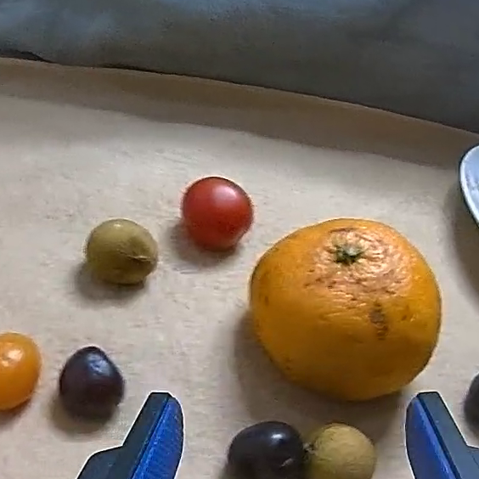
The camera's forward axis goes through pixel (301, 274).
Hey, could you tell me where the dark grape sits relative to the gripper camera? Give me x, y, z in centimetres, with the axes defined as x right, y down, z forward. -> [-6.7, 3.6, 15.9]
